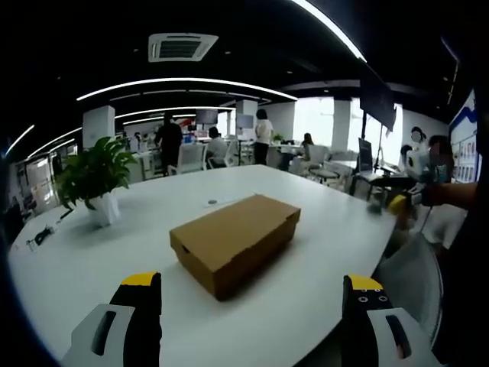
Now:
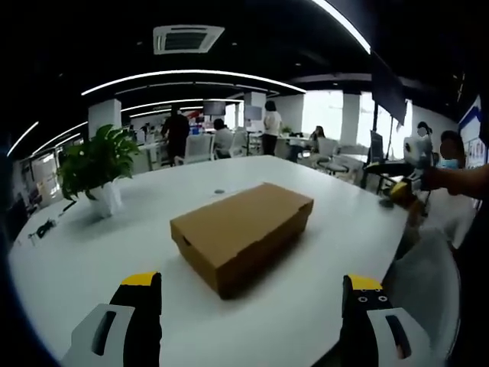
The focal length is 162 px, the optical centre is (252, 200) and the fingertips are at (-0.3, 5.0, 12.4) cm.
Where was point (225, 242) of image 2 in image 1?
[220, 249]
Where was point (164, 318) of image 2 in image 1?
[164, 318]
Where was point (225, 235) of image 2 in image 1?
[220, 243]
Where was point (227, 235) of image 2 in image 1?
[222, 243]
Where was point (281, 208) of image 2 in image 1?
[271, 217]
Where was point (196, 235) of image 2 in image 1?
[194, 244]
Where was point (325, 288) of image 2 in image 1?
[317, 292]
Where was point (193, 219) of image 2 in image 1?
[191, 229]
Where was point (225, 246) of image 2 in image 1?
[220, 253]
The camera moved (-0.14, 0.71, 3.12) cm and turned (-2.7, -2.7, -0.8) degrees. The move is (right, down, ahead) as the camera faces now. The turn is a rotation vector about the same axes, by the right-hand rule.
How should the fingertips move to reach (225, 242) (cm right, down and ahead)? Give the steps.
Same point in image 1: (220, 249)
Lens distortion: small
With the camera's turn undone = (220, 249) rotated by (2.7, 2.7, 0.8) degrees = (228, 240)
Shift in x = 228 − 225 = 3 px, too small to triangulate
Estimated depth ≈ 24.4 cm
Right of the camera ≈ -4.3 cm
Down from the camera ≈ 6.6 cm
From the fingertips = (right, down, depth) − fingertips = (-4.3, 6.6, 24.4) − (-0.3, 5.0, 12.4) = (-4.0, 1.6, 12.0) cm
Would the fingertips close on that exact spot? no
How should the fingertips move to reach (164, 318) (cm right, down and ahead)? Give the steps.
Same point in image 1: (164, 318)
Lens distortion: too large to triangulate
Estimated depth ≈ 18.4 cm
Right of the camera ≈ -14.5 cm
Down from the camera ≈ 19.4 cm
From the fingertips = (right, down, depth) − fingertips = (-14.5, 19.4, 18.4) − (-0.3, 5.0, 12.4) = (-14.2, 14.4, 6.0) cm
Would the fingertips close on that exact spot? no
